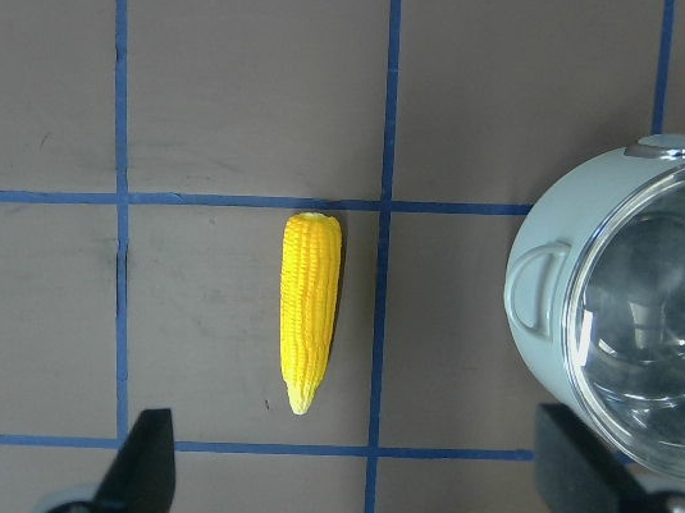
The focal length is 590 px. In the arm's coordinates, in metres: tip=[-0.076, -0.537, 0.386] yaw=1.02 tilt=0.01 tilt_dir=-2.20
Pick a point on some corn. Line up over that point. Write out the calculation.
Corn: at (313, 241)
Spot straight below the gripper: (321, 233)
Offset right in the picture ≈ -0.007 m
Offset up in the picture ≈ -0.006 m
Picture right, in the arm's axes = (cos(yaw), sin(yaw)) = (cos(1.02), sin(1.02)) = (0.523, 0.852)
Picture up, in the arm's axes = (-sin(yaw), cos(yaw)) = (-0.852, 0.523)
Move = offset right * picture right + offset up * picture up = -0.007 * (0.523, 0.852) + (-0.006) * (-0.852, 0.523) = (0.001, -0.009) m
Target = tip + move = (-0.076, -0.537) + (0.001, -0.009) = (-0.075, -0.546) m
Length of the move = sqrt(0.001^2 + (-0.009)^2) = 0.009 m
Lined up to begin with (within 0.02 m)? 0.009 < 0.02, so yes
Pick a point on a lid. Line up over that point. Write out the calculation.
Lid: at (636, 308)
Spot straight below the gripper: (321, 233)
Offset right in the picture ≈ 0.269 m
Offset up in the picture ≈ -0.067 m
Picture right, in the arm's axes = (cos(yaw), sin(yaw)) = (cos(1.02), sin(1.02)) = (0.523, 0.852)
Picture up, in the arm's axes = (-sin(yaw), cos(yaw)) = (-0.852, 0.523)
Move = offset right * picture right + offset up * picture up = 0.269 * (0.523, 0.852) + (-0.067) * (-0.852, 0.523) = (0.198, 0.194) m
Target = tip + move = (-0.076, -0.537) + (0.198, 0.194) = (0.122, -0.343) m
Length of the move = sqrt(0.198^2 + 0.194^2) = 0.277 m
Lined up to begin with (within 0.02 m)? 0.277 >= 0.02, so no
